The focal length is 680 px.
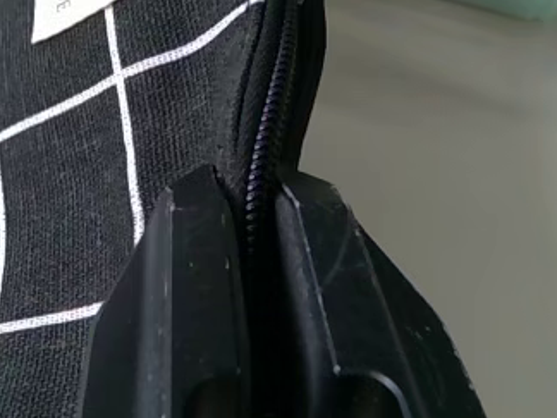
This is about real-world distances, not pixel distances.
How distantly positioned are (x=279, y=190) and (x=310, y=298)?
0.79 inches

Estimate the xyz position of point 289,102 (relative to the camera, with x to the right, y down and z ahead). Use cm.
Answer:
(0.1, -1.6, 10.0)

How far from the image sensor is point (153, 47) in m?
0.122

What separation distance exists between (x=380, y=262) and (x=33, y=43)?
0.106m

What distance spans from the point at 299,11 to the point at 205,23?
1.6 centimetres

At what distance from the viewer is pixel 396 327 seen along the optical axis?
6.8 centimetres

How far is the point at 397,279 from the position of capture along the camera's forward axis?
73 millimetres

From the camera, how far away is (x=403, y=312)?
0.070 m

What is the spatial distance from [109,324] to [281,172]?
3.0 centimetres

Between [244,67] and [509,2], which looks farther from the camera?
[509,2]

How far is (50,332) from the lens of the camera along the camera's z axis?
11.5 cm

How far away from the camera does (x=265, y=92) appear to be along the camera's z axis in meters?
0.098

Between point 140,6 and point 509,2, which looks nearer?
point 140,6

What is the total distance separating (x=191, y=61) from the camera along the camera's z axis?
0.114 metres

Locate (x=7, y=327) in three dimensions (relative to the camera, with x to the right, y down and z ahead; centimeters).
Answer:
(-5.0, 2.2, 12.0)

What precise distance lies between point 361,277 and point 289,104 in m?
0.037

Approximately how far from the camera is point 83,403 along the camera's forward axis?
0.062m

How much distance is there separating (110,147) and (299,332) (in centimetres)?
6.6

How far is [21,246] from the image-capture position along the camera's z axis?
127 millimetres

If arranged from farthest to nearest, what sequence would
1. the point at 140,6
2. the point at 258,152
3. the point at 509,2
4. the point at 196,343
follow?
the point at 509,2, the point at 140,6, the point at 258,152, the point at 196,343

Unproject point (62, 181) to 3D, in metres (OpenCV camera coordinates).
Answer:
(-0.042, -0.005, 0.127)

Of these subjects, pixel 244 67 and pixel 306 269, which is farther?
pixel 244 67

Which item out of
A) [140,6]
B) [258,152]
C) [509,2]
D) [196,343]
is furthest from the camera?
[509,2]
